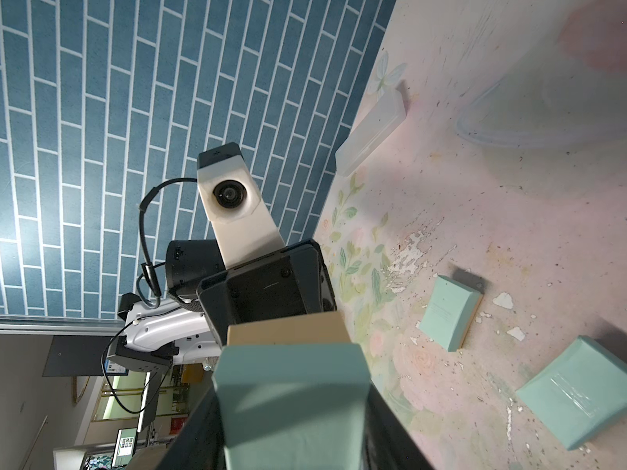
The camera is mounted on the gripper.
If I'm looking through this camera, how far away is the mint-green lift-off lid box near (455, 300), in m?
0.338 metres, roughly.

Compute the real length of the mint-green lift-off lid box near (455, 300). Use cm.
I'd put the mint-green lift-off lid box near (455, 300) at 7.9 centimetres.

